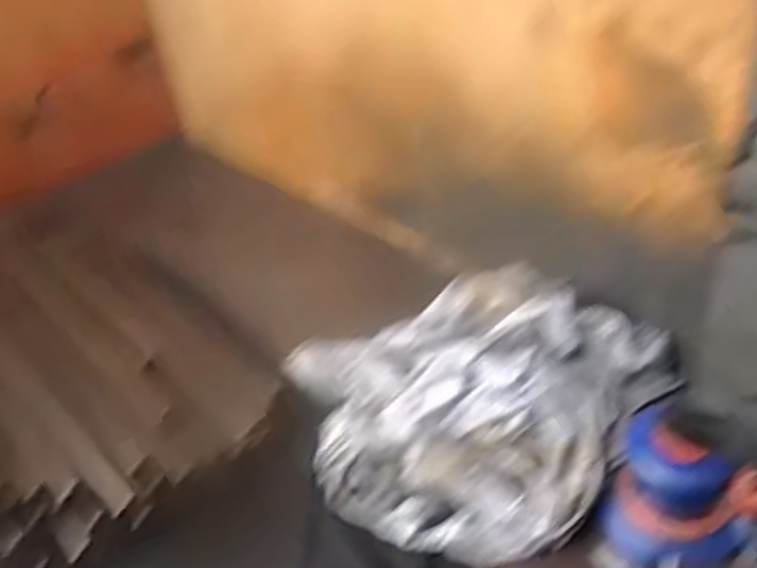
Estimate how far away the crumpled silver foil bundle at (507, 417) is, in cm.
61.2
